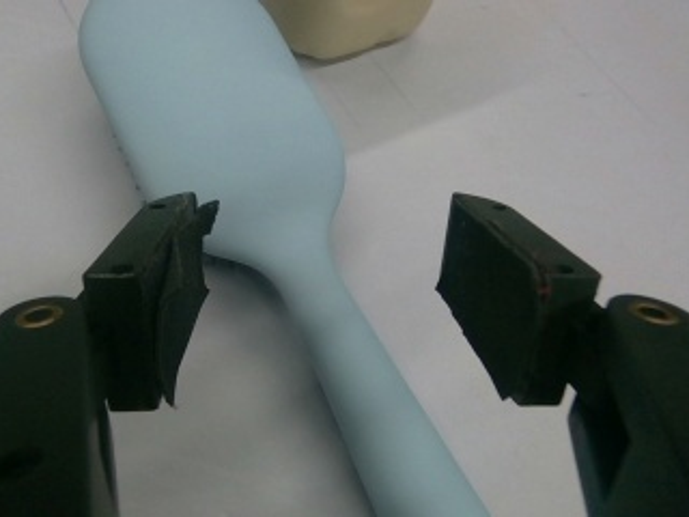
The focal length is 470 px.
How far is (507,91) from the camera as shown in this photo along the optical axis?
248 mm

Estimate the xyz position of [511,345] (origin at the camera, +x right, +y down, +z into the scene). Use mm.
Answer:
(31, 16, 90)

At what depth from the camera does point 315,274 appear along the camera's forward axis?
14.9 centimetres

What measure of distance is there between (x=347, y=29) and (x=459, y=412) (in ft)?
0.539

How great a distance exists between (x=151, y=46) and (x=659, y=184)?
0.245 m

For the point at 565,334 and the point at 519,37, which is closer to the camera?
the point at 565,334

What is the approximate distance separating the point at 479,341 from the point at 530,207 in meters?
0.139

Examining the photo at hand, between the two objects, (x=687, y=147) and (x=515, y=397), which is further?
(x=687, y=147)

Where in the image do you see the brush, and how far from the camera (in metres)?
[276,216], 0.150 metres

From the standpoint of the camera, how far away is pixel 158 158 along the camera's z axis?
142 mm

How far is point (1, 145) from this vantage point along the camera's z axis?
6.63 inches

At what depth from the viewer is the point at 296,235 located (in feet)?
0.495

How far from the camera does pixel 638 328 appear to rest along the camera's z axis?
7.4 centimetres

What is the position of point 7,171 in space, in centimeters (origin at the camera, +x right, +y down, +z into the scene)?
(-12.8, -3.3, 16.5)

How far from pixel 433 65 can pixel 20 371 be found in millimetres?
233

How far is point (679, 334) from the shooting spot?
0.242 feet

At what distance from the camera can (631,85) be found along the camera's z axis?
0.901 ft

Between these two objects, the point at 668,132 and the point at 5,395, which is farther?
the point at 668,132
